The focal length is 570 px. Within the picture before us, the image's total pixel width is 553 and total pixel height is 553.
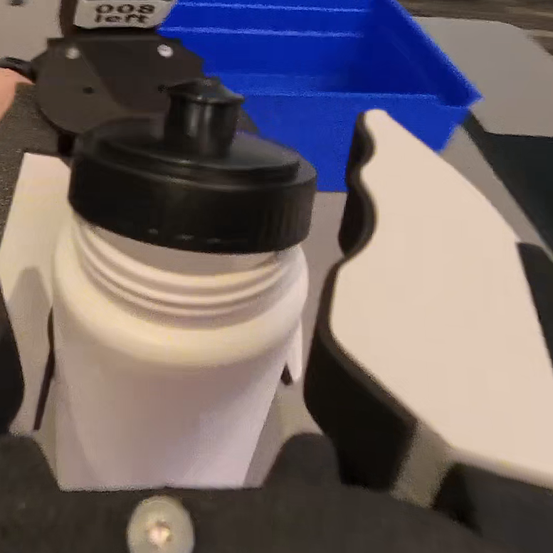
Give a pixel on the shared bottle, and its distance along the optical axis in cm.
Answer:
(174, 361), 14.1 cm

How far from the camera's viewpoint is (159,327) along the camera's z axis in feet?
0.46

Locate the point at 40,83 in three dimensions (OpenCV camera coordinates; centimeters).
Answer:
(-9.3, -7.5, 20.2)

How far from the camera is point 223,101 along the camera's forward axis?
0.434ft

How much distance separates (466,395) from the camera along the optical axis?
0.251 ft

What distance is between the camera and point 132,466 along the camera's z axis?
0.580ft

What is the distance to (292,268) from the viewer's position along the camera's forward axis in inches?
5.98

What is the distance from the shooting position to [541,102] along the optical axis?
0.65 meters

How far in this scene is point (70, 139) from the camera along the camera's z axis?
0.692 ft

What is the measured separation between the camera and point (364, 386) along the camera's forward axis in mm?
75
